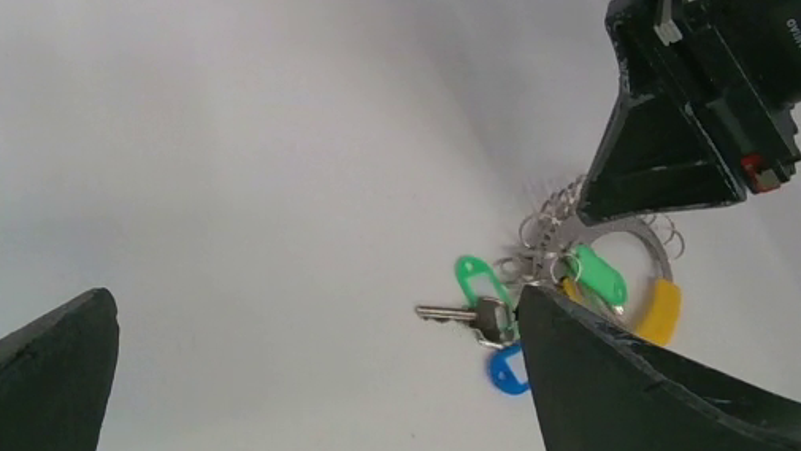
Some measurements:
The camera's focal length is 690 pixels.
**Question:** Give the straight-line distance between the green key tag at (x=600, y=275) and the tool tip. Roughly is fine. Answer in a sentence.
**Answer:** That's about 29 centimeters.

